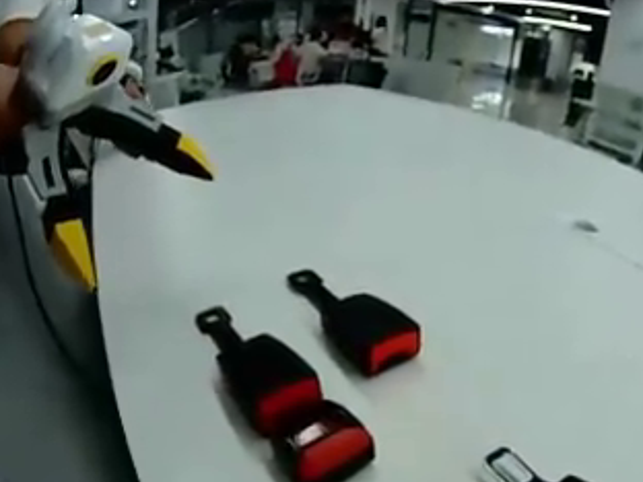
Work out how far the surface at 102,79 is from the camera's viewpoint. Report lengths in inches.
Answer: It's about 11 in away.
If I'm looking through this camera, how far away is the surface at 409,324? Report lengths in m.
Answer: That's 0.31 m.
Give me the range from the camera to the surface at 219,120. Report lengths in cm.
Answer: It's about 123 cm away.
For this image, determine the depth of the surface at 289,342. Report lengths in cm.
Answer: 34 cm.
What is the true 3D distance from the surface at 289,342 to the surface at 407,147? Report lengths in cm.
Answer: roughly 64 cm
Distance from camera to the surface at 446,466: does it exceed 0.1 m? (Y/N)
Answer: Y
